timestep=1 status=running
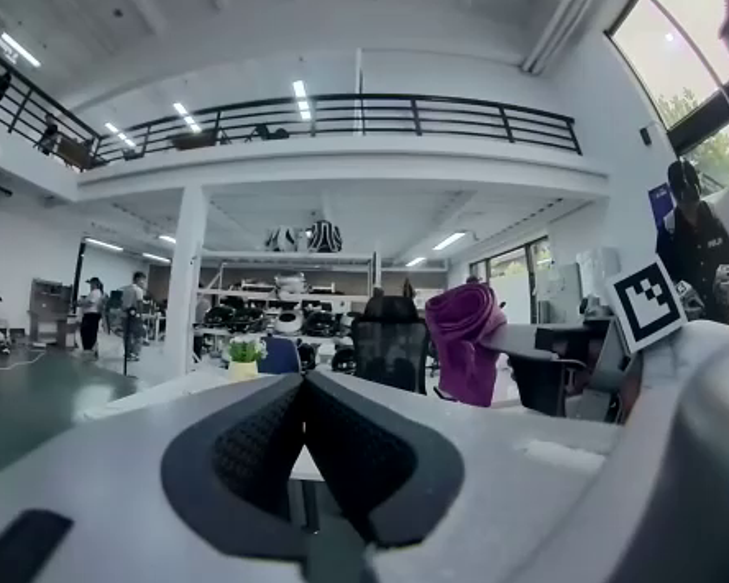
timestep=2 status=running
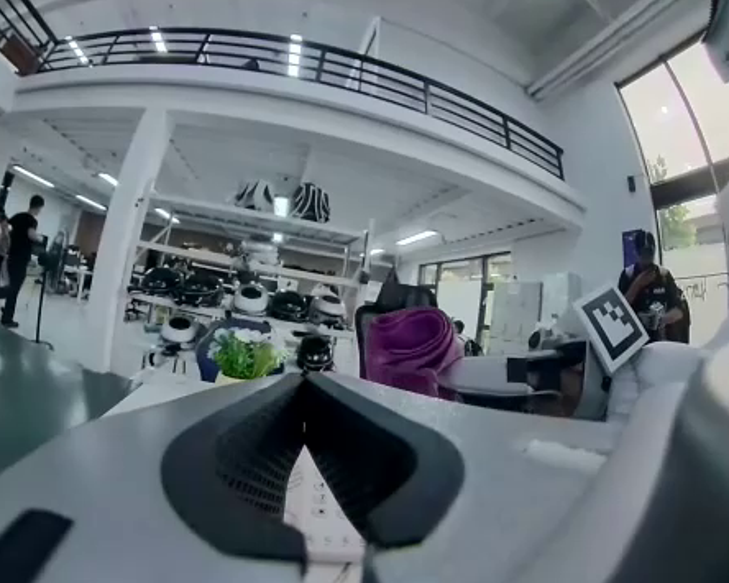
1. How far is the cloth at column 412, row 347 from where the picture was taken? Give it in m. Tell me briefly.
Roughly 0.21 metres from the viewpoint.
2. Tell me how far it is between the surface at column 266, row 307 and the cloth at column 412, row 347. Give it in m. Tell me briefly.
Roughly 1.98 metres.
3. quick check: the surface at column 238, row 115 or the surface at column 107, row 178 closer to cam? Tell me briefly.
The surface at column 238, row 115, it seems.
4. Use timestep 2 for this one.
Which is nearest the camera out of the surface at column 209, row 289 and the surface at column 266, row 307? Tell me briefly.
Pretty sure it's the surface at column 209, row 289.
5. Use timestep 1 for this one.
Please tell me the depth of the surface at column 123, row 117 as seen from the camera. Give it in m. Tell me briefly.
Depth: 3.79 metres.
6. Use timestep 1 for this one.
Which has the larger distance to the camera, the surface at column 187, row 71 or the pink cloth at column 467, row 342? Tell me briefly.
It would be the surface at column 187, row 71.
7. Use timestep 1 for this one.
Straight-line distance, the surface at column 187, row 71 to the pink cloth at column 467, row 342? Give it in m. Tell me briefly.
Around 5.29 metres, point to point.
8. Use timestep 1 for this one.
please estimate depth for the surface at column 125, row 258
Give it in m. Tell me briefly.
Somewhere near 4.22 metres.
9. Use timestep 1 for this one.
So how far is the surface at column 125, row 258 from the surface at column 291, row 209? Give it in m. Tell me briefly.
Approximately 4.60 metres.
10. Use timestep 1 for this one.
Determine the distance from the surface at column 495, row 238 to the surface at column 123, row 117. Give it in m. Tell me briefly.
About 10.24 metres.
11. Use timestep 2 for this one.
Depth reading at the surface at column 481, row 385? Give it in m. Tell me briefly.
Its depth is about 0.19 metres.
